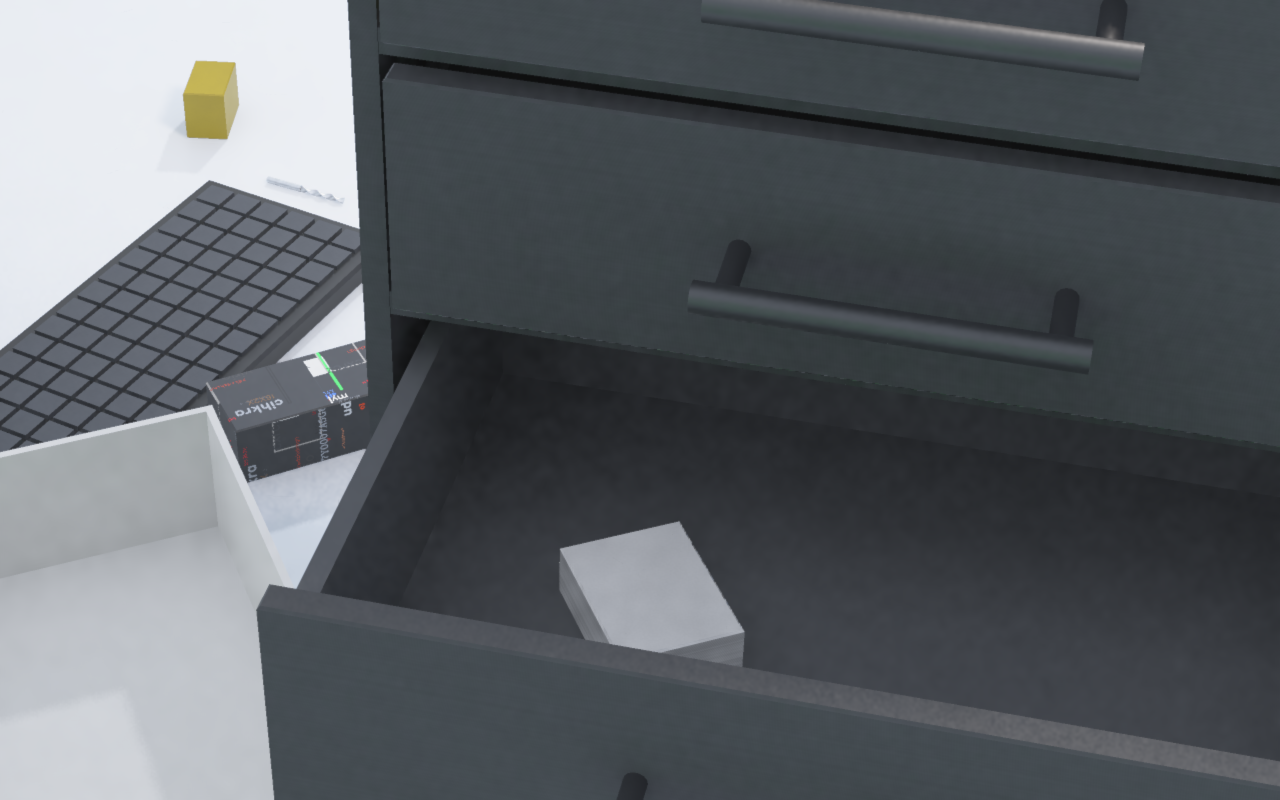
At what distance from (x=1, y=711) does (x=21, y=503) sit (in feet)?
0.35

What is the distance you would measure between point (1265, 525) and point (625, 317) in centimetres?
27.4

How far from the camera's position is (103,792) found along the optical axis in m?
1.12

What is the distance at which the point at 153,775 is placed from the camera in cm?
112.5

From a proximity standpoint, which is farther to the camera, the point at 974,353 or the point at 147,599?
the point at 147,599

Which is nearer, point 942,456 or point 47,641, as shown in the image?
point 942,456

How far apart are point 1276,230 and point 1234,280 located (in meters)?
0.02

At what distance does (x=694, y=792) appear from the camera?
76.6 centimetres

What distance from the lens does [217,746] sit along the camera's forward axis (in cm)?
114.0

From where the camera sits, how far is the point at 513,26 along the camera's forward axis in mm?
782

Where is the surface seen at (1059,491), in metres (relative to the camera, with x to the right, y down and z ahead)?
(0.162, 0.035, 0.955)

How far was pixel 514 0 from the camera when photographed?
2.547ft

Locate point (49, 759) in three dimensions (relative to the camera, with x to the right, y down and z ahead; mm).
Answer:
(-269, 164, 1131)

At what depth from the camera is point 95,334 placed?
136.4cm

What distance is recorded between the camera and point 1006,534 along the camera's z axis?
0.93 metres

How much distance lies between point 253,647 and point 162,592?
0.06 m

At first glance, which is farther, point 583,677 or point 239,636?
point 239,636
